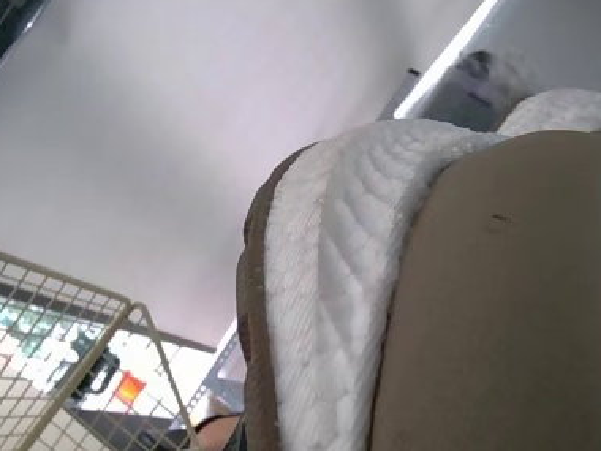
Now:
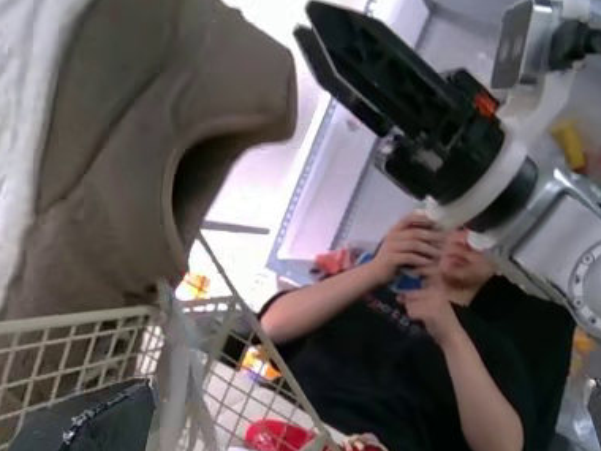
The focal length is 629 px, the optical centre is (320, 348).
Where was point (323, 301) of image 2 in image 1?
hidden
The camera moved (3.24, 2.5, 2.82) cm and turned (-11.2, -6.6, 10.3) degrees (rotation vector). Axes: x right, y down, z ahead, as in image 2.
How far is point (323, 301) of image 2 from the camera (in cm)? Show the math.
Match in image 1: hidden, so can't triangulate
Estimated depth: about 115.6 cm
